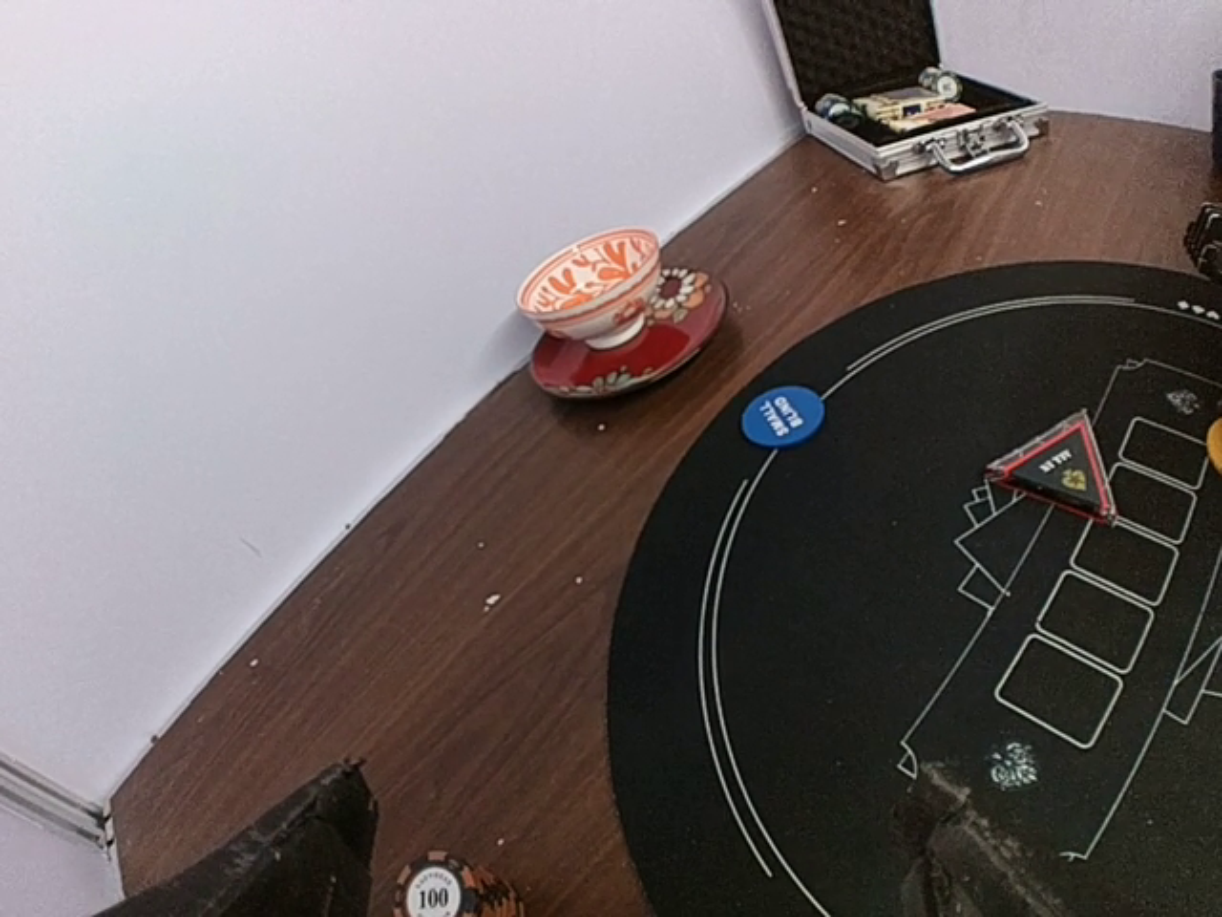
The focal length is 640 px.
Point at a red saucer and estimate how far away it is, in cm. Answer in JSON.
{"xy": [690, 300], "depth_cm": 48.2}
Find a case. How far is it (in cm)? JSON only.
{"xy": [850, 48], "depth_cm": 60.9}
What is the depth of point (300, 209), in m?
0.40
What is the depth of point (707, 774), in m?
0.24
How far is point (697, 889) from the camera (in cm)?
20.9
